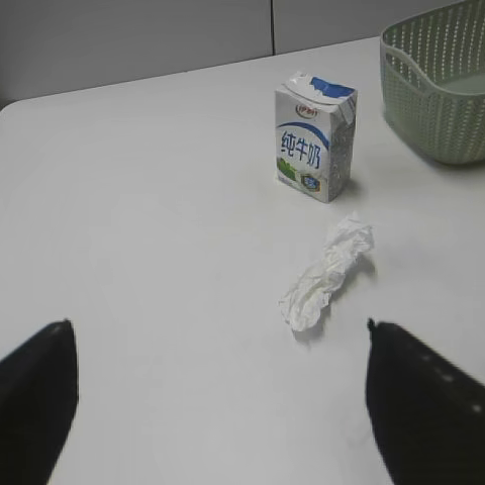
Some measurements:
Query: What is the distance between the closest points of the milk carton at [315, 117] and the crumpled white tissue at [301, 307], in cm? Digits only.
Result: 4.5
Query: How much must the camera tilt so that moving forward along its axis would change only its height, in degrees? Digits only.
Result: 42
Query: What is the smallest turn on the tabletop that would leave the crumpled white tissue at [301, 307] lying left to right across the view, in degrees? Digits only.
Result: 51
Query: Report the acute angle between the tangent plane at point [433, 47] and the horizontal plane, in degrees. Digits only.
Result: 81
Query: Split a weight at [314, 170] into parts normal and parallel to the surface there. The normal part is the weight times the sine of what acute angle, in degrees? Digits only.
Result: 2
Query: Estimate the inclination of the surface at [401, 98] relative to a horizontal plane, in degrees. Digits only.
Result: 85
